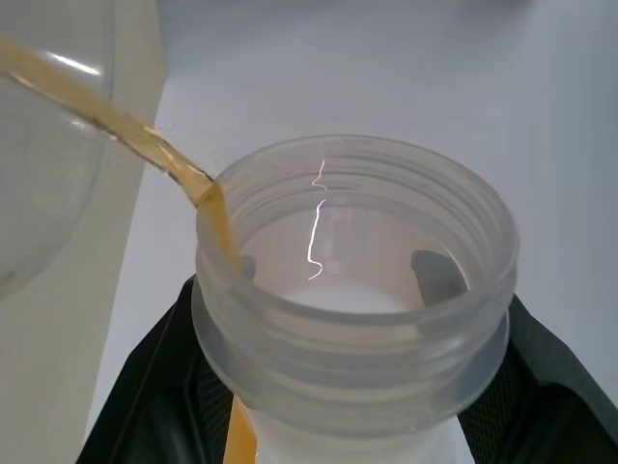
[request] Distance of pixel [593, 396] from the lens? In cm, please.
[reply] 6.0 centimeters
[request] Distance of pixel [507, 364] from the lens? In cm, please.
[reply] 6.4 centimeters
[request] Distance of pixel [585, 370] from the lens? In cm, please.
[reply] 6.5 centimeters
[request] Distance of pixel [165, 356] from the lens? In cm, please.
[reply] 6.4 centimeters
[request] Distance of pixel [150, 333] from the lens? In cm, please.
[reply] 6.7 centimeters
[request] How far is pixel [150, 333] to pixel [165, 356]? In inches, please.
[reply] 0.2 inches
